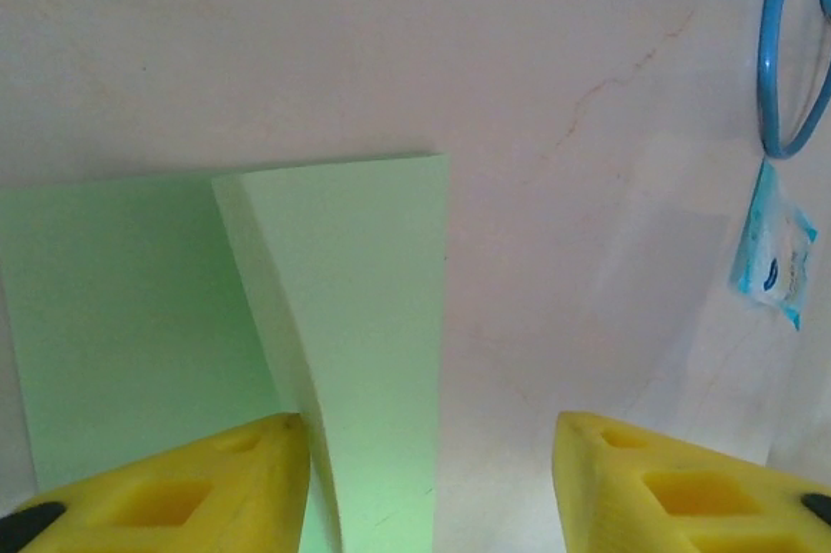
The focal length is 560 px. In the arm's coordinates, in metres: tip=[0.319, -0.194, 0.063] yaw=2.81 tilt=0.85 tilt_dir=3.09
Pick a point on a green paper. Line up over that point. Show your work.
Green paper: at (339, 246)
Where the gripper would land: (277, 360)
Gap right in the image ~ 0.017 m
Gap up in the image ~ 0.023 m
Image right, in the arm's axes = (cos(yaw), sin(yaw)) = (cos(2.81), sin(2.81)) = (-0.946, 0.326)
Image up, in the arm's axes = (-sin(yaw), cos(yaw)) = (-0.326, -0.946)
Move = gap right * image right + gap up * image up = 0.017 * (-0.946, 0.326) + 0.023 * (-0.326, -0.946) = (-0.024, -0.016) m
Goal = tip + move = (0.319, -0.194) + (-0.024, -0.016) = (0.295, -0.210) m
Distance to move = sqrt((-0.024)**2 + (-0.016)**2) = 0.029 m
Lined up before moving (within 0.02 m)? 0.029 >= 0.02, so no
